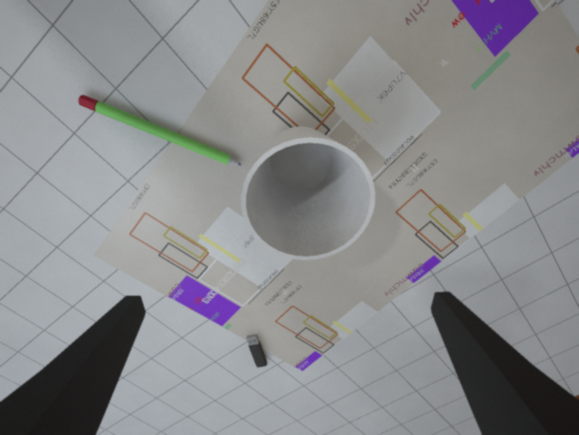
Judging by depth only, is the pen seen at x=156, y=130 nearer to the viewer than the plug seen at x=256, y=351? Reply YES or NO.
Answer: YES
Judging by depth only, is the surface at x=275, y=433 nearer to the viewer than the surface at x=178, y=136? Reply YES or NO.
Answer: NO
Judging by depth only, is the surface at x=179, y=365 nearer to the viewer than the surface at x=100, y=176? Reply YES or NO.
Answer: NO
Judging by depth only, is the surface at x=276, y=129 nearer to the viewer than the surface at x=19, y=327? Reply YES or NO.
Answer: YES
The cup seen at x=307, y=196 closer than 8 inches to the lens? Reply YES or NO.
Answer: NO
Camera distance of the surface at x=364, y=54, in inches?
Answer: It's 9.5 inches away.
